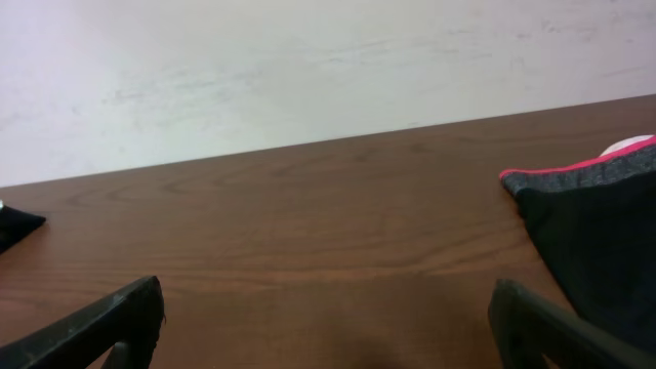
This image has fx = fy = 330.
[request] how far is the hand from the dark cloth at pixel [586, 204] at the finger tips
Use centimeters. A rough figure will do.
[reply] About 36 cm.
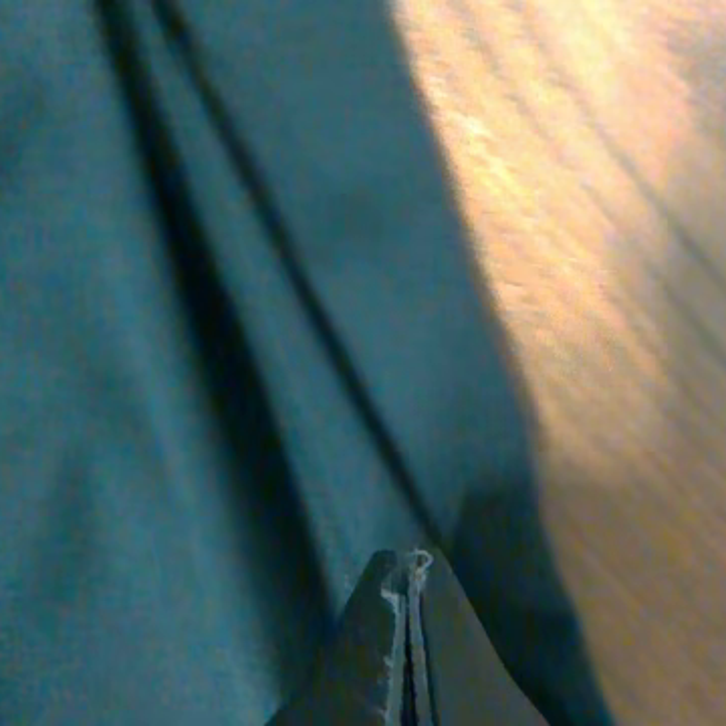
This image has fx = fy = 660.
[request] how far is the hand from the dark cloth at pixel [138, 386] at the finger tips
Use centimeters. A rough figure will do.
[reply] About 7 cm.
